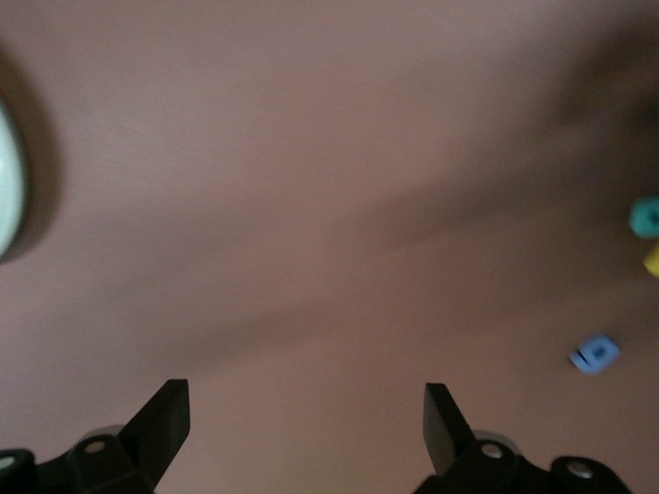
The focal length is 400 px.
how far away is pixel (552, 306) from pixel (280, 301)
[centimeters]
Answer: Roughly 21.8 centimeters in a straight line.
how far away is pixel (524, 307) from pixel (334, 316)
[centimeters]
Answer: Roughly 15.3 centimeters in a straight line.
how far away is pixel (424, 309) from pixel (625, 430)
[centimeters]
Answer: Roughly 23.0 centimeters in a straight line.
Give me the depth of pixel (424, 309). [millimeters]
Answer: The camera is 322 millimeters from pixel (424, 309).
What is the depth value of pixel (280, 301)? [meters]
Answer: 0.322 meters, roughly.
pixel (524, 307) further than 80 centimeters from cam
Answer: Nope.
